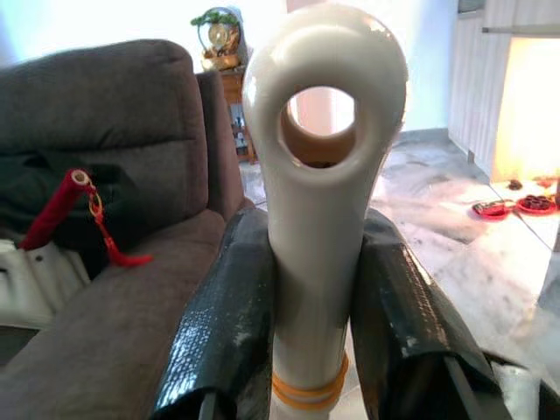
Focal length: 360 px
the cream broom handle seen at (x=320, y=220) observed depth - 67 mm
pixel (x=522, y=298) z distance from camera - 1267 mm
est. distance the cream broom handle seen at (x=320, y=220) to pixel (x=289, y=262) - 14 mm
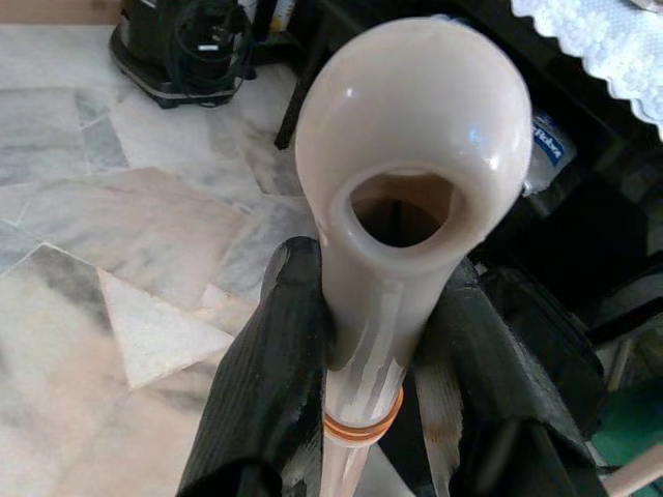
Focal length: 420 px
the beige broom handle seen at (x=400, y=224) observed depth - 70 mm
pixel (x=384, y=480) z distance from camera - 845 mm
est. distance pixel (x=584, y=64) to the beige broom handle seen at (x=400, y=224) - 849 mm
